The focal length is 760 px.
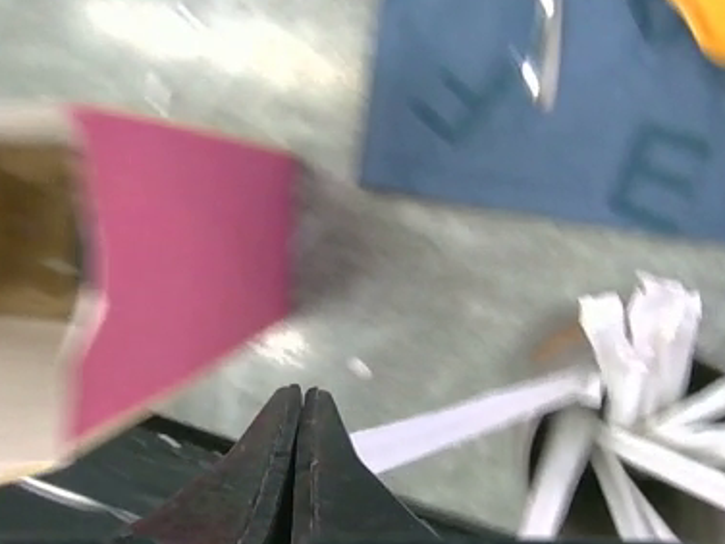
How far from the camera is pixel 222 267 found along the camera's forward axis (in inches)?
13.14

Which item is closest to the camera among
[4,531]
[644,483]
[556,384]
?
[556,384]

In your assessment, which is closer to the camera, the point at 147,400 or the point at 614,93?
the point at 147,400

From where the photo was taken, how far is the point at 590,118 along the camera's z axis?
44.5cm

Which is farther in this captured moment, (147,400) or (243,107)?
(243,107)

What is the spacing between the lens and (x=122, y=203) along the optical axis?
0.769 ft

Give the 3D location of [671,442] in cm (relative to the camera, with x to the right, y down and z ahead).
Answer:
(13.5, 7.5, 33.1)

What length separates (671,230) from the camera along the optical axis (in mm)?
444

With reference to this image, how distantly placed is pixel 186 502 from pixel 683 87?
0.42m

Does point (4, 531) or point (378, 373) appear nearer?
point (378, 373)

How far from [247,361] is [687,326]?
29.8 cm

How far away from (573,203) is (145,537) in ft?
1.33

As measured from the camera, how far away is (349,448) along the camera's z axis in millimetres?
108

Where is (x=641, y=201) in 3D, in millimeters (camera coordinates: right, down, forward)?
(160, -40, 445)

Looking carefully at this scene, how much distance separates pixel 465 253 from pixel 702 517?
0.20 meters

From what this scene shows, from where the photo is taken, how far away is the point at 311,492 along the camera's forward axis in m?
0.09

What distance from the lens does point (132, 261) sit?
240 mm

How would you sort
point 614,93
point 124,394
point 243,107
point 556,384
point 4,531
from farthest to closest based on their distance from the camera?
point 4,531
point 243,107
point 614,93
point 556,384
point 124,394

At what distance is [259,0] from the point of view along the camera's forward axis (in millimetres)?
471

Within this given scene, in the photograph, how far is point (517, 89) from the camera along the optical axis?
44.8 cm

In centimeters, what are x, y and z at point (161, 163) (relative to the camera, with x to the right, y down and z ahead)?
(-7.1, -3.8, 26.7)

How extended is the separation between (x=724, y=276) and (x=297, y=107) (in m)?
0.27

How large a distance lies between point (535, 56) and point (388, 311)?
0.17 metres
